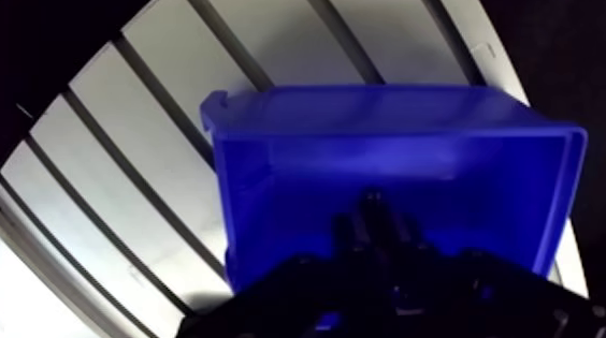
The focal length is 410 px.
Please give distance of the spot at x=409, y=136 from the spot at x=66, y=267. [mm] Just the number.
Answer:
274
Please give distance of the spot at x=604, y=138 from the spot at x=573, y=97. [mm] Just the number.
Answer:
234
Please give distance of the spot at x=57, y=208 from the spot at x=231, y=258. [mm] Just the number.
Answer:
141
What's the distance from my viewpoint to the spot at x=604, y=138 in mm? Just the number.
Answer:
1175
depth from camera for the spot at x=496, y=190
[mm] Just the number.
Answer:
223
